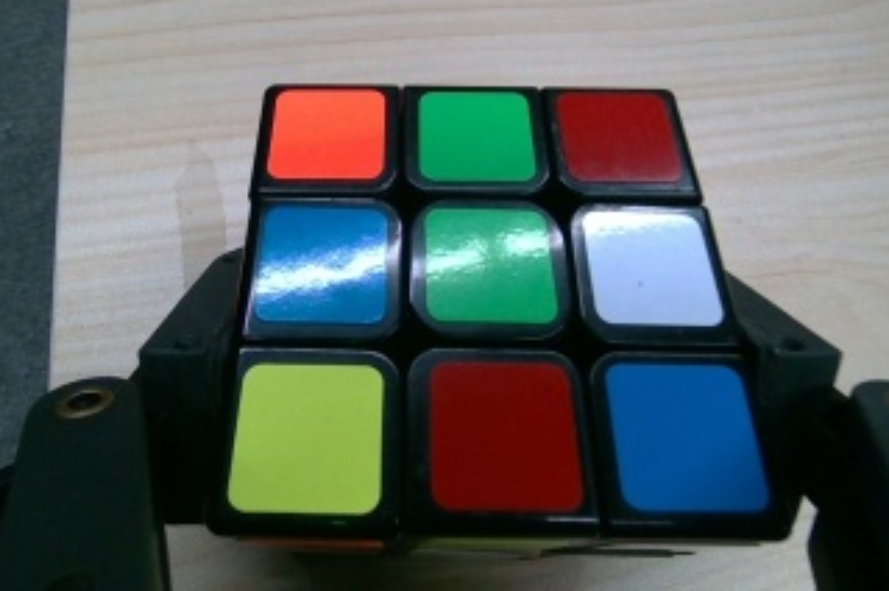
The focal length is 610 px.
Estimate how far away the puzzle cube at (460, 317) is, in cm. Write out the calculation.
Physical size ≈ 5.7 cm
Edge pixels: (241, 317), (734, 317)
Size in the image = 734 - 241 = 493 px
Distance = focal length · physical size / size in the image = 610 · 5.7 / 493 = 7.1 cm
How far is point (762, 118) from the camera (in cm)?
16.2
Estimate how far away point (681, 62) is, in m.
0.171
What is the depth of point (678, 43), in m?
0.174
